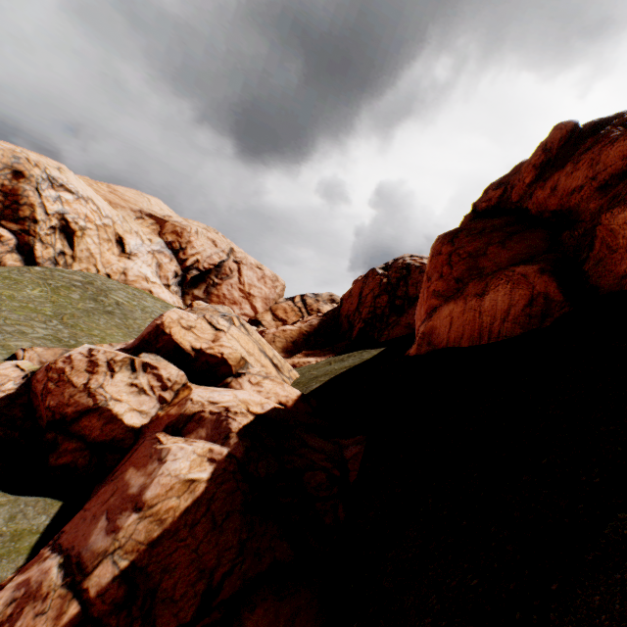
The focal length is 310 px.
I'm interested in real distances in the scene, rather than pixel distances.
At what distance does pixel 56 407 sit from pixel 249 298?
172 ft

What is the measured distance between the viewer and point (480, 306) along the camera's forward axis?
39.8ft

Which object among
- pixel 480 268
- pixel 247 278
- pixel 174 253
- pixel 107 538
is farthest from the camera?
pixel 247 278

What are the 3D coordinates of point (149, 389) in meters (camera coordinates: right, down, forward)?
(-6.92, 3.20, 13.21)

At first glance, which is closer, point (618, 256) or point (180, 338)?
point (618, 256)

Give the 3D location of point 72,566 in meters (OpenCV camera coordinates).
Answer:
(-5.02, 5.28, 6.54)

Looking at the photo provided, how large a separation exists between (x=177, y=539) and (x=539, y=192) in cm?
1597

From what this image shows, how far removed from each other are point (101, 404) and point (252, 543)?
27.7 ft

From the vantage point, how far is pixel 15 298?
23859 mm

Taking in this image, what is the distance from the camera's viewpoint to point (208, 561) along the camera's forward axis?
6.55 metres

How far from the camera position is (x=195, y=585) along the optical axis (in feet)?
20.5

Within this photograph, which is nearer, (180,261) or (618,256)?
(618,256)

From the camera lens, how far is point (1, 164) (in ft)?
103

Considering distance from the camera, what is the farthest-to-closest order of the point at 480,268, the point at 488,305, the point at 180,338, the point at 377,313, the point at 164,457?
the point at 377,313 > the point at 180,338 > the point at 480,268 > the point at 488,305 > the point at 164,457

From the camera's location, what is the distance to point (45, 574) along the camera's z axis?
256 inches

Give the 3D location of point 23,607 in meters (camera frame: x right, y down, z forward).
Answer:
(-5.62, 5.70, 6.07)

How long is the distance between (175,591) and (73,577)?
2169mm

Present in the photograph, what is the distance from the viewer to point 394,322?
31.1m

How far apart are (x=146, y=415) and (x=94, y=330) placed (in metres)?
16.2

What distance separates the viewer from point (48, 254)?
1316 inches

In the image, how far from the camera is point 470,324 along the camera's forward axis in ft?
40.8

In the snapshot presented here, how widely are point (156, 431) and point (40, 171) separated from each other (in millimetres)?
38304
